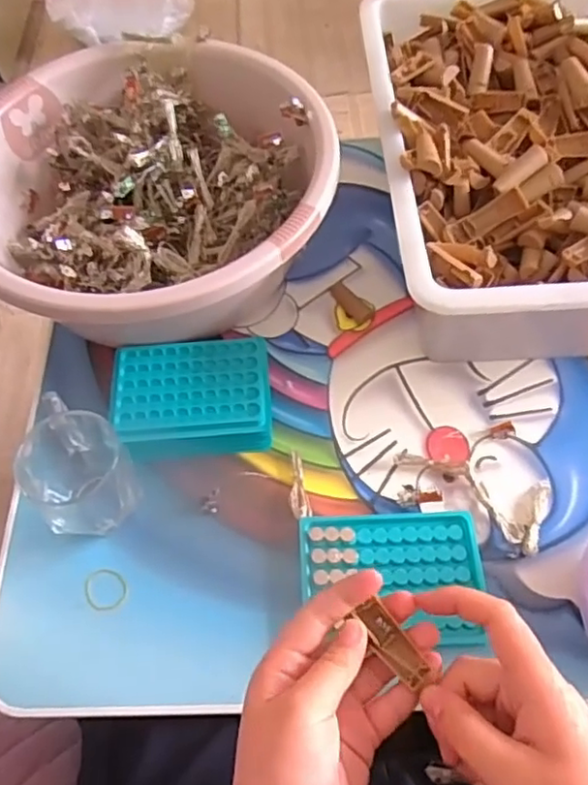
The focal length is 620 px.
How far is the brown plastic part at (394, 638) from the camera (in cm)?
32.3
